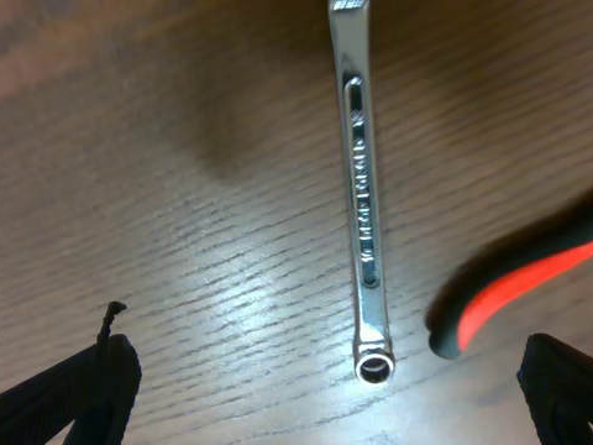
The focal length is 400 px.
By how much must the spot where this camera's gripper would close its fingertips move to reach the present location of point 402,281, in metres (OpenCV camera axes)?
(0.033, -0.012, 0.055)

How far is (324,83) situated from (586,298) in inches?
5.07

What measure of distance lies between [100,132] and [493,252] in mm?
144

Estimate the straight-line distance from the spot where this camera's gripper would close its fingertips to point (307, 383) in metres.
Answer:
0.081

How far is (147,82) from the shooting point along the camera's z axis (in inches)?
5.18

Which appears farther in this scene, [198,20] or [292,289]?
[292,289]

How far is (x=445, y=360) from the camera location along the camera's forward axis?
6.31 inches

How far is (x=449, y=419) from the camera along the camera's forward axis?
171 millimetres

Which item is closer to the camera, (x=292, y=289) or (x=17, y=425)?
(x=17, y=425)

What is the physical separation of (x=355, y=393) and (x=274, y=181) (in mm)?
97

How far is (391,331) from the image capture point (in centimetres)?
15.7

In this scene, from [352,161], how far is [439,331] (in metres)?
0.076

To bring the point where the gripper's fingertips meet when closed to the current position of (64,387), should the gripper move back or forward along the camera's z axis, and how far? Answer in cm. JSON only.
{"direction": "back", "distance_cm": 2.0}

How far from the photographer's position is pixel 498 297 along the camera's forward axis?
0.142 m

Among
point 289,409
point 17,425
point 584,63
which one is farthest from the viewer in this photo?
point 289,409

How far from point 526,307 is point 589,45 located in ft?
0.309

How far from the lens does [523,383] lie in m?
0.092

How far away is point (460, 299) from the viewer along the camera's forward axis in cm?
14.8

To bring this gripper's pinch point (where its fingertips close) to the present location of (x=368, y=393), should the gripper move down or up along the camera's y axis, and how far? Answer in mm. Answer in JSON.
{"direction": "down", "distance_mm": 38}

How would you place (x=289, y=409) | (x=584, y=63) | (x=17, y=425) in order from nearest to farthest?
(x=17, y=425)
(x=584, y=63)
(x=289, y=409)

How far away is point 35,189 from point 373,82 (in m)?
0.123

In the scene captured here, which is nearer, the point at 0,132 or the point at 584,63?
the point at 584,63

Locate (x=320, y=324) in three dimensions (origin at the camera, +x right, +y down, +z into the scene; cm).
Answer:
(1.0, 4.0, 15.8)

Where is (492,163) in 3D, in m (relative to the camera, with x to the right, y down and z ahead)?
(0.067, -0.020, 0.132)

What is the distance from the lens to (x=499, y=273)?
142 mm

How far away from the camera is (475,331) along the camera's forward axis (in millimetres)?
152

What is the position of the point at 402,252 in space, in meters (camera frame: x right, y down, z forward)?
(0.039, 0.011, 0.146)
